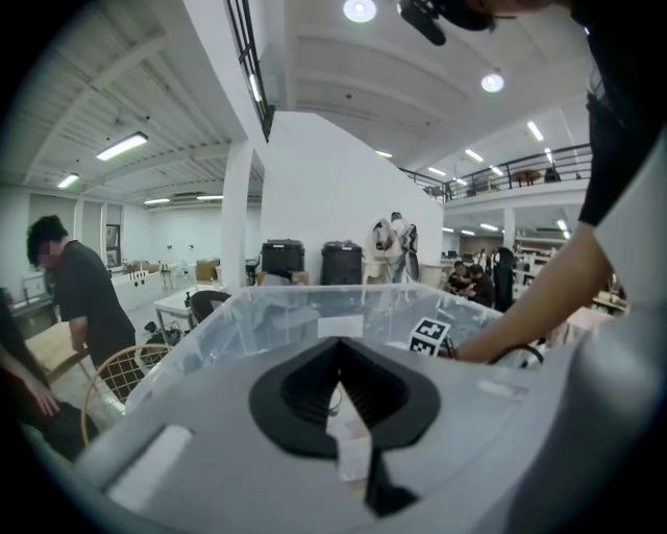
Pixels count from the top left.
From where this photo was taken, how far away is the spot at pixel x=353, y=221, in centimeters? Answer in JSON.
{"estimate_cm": 284.1}
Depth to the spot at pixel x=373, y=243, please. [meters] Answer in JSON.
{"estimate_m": 2.984}
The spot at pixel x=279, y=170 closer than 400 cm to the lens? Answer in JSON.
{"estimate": true}
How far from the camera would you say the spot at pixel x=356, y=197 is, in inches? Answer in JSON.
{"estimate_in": 110.6}
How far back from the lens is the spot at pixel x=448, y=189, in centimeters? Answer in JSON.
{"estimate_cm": 528.7}
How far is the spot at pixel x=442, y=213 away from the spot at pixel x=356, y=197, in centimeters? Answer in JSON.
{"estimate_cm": 231.0}
